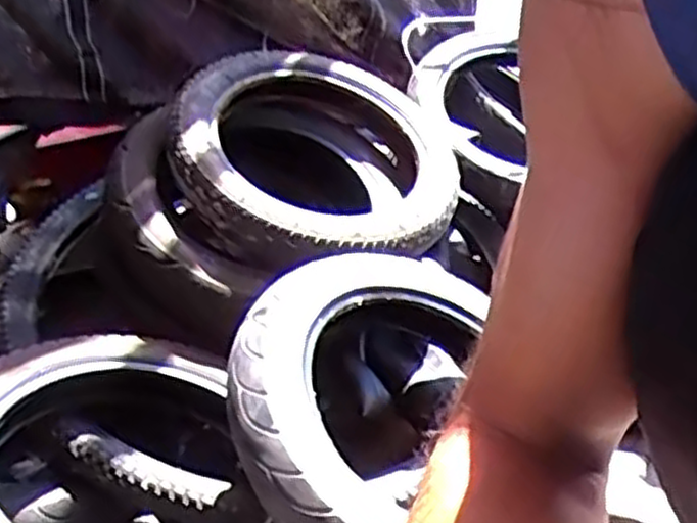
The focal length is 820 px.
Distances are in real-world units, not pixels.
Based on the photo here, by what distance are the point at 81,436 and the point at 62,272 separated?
329 millimetres

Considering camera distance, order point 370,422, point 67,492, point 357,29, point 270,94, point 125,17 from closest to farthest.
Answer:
point 67,492 < point 370,422 < point 270,94 < point 125,17 < point 357,29

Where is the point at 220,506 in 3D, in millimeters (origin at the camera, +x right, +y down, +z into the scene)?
(-124, 236, 794)

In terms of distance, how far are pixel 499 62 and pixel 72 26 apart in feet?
2.109

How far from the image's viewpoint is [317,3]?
1356 millimetres

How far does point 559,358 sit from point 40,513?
2.010 ft

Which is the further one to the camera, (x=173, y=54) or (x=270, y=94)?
(x=173, y=54)

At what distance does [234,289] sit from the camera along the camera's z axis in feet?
2.893

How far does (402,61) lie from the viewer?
4.788 ft

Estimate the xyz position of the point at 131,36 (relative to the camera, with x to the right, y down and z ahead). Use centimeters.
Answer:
(-32.4, -33.6, 122.6)

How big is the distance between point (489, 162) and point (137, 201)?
1.514 ft

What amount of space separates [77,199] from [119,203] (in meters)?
0.199

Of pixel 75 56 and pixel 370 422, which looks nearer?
pixel 370 422

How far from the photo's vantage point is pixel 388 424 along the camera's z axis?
3.171 feet

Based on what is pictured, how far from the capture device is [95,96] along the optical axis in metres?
1.158

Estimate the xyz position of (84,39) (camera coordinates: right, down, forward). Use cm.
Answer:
(-37.4, -31.5, 116.8)

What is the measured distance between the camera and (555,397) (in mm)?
352

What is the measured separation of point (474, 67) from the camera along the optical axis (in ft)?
4.142

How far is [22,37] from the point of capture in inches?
43.05

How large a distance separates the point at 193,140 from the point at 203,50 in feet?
1.273

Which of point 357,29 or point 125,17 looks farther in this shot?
point 357,29

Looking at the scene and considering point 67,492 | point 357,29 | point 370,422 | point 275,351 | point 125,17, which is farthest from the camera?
point 357,29

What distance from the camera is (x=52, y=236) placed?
1.058 m
